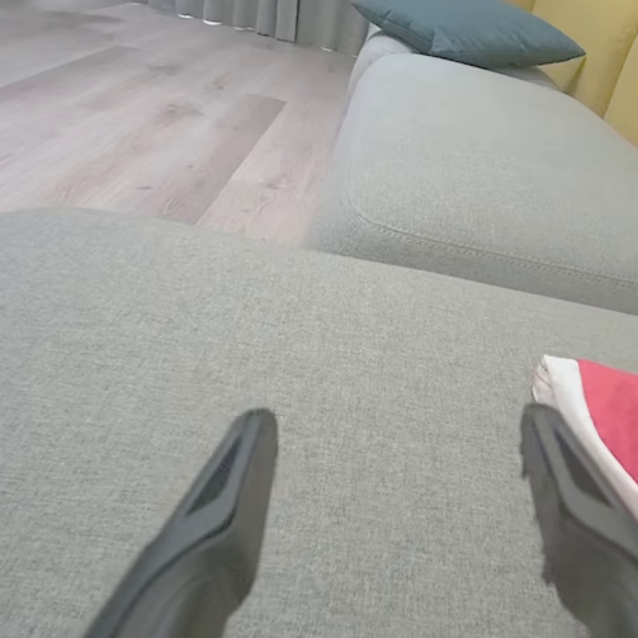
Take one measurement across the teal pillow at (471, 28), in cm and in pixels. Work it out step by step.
Physical size ~ 64.7 cm
Endpoints: (356, 0), (582, 55)
Size in the image = sqrt((582 - 356)**2 + (55 - 0)**2) = 233 px
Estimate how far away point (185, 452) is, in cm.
24.9
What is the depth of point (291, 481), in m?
0.248
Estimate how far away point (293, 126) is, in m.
2.017
